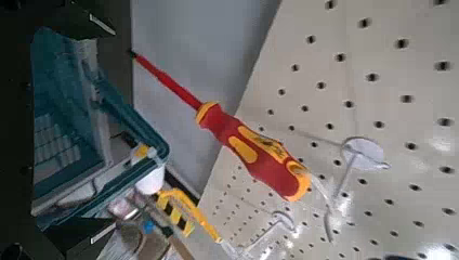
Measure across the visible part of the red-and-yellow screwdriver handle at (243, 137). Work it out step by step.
Physical span: about 9.5 cm
Opposite edges: (208, 103), (302, 194)
Span in the image = sqrt((302 - 208)^2 + (194 - 103)^2) = 131 px
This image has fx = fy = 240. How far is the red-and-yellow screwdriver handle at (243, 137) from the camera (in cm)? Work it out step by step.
Depth = focal length * physical span / span in the image = 240 * 9.5 / 131 = 17.4 cm
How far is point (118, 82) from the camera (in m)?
0.469
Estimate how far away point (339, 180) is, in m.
0.249
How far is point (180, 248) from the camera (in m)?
0.434
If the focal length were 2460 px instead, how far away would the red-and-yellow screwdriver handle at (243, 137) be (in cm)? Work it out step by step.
Depth = focal length * physical span / span in the image = 2460 * 9.5 / 131 = 178.4 cm
